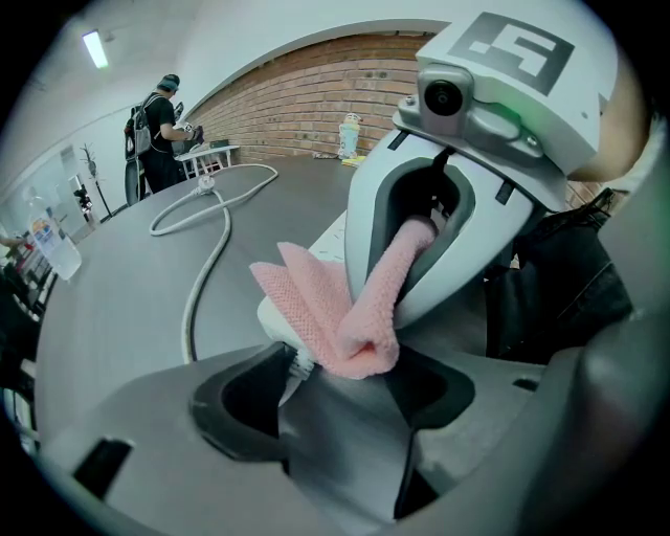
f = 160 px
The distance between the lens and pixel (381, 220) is 3.8 in.
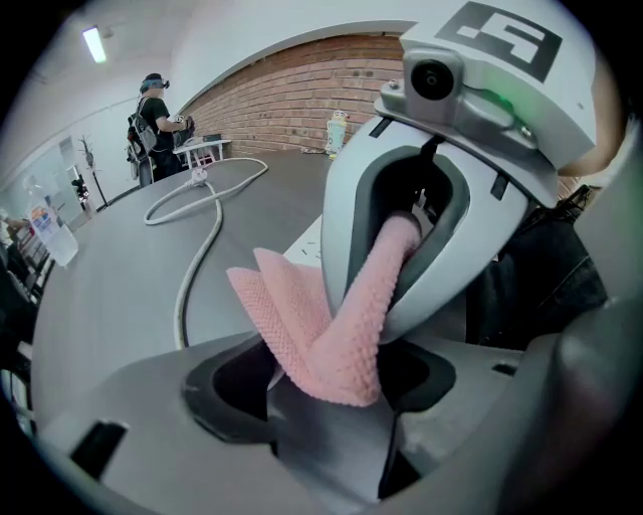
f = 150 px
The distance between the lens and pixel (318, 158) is 23.1 in.
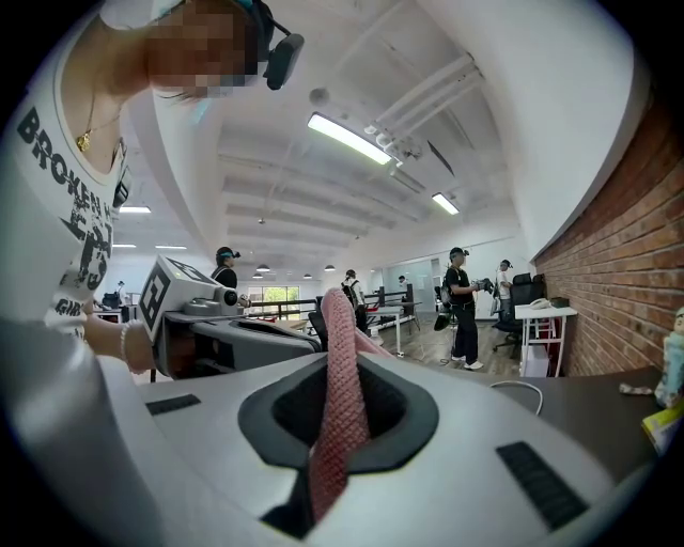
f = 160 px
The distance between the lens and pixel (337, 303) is 4.5 in.
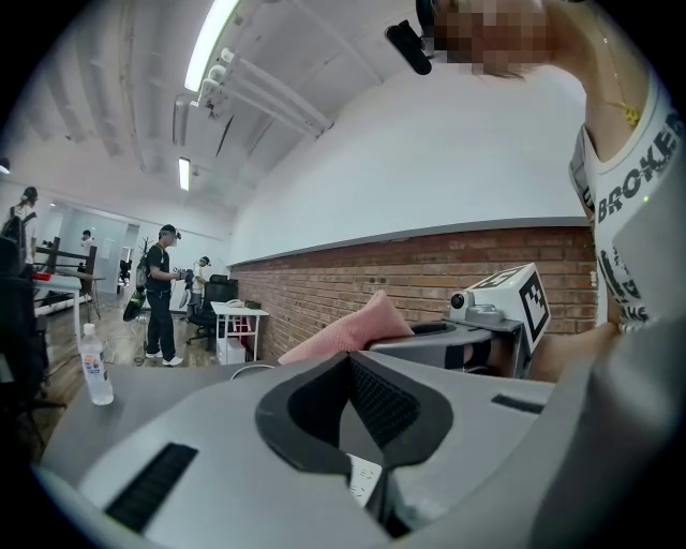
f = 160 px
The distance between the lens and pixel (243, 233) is 116.1 in.
